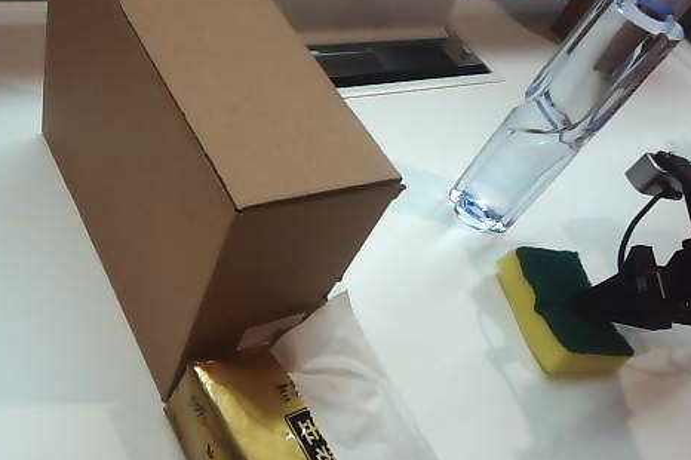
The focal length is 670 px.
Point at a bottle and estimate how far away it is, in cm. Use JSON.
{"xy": [627, 30], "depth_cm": 44.8}
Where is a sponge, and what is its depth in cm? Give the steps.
Position in the image: (573, 345)
Edge pixels: (522, 248), (596, 375)
Size in pixels = √((596 - 522)² + (375 - 248)²) = 147 px
True size ≈ 11.3 cm
Distance = focal length × true size / size in pixels = 670 × 11.3 / 147 = 51.5 cm
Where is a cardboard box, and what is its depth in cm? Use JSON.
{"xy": [230, 186], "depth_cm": 27.5}
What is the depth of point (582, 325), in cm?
52.0
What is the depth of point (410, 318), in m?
0.504
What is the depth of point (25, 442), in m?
0.360
